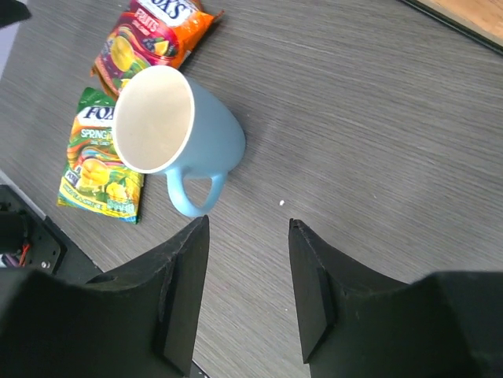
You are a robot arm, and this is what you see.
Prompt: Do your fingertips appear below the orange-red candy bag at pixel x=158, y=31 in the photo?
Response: Yep.

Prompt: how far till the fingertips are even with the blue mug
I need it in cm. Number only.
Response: 14.3

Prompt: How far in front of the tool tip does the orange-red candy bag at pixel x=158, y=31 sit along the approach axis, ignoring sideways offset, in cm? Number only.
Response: 25.3

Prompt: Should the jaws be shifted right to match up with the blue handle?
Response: Nope.

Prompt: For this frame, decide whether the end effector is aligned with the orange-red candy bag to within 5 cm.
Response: Nope.

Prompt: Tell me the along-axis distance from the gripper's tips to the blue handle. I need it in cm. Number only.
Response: 5.2

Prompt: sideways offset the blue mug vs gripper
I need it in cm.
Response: 7.1 left

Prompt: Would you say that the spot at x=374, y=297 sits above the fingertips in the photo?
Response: Nope.

